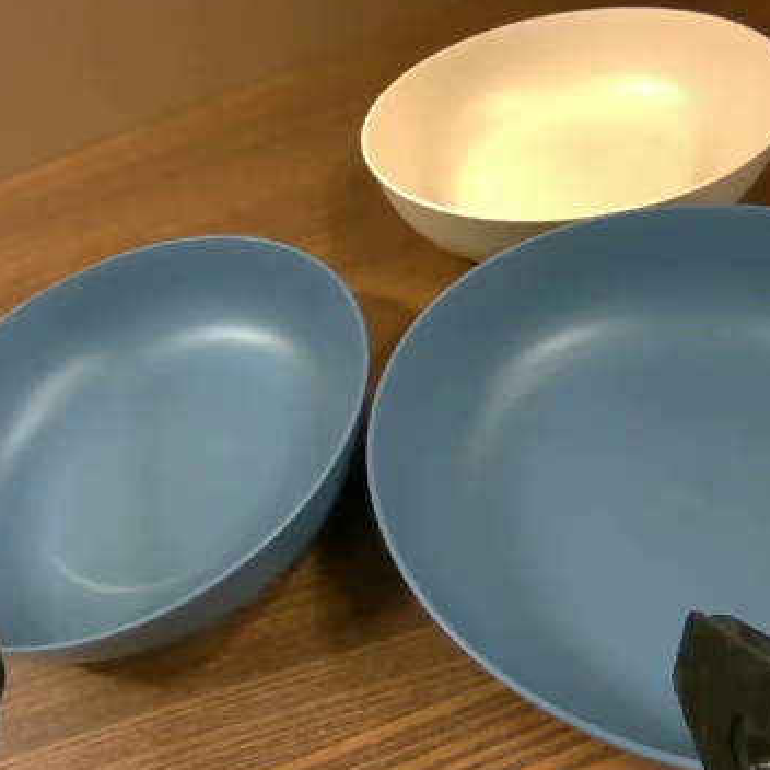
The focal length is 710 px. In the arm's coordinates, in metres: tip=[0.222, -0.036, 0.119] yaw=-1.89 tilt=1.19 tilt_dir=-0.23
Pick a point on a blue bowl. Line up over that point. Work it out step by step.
Blue bowl: pixel (117, 462)
Where the gripper would land: below the picture
Error right in the picture ≈ -0.141 m
Error up in the picture ≈ 0.149 m
Picture right, in the arm's axes = (cos(yaw), sin(yaw)) = (cos(-1.89), sin(-1.89)) = (-0.314, -0.949)
Picture up, in the arm's axes = (-sin(yaw), cos(yaw)) = (0.949, -0.314)
Move = error right · picture right + error up · picture up = -0.141 · (-0.314, -0.949) + 0.149 · (0.949, -0.314) = (0.186, 0.087) m
Target = tip + move = (0.222, -0.036) + (0.186, 0.087) = (0.408, 0.051) m
Length of the move = √(0.186² + 0.087²) = 0.205 m
Lined up before moving (within 0.02 m)? 0.205 ≥ 0.02, so no
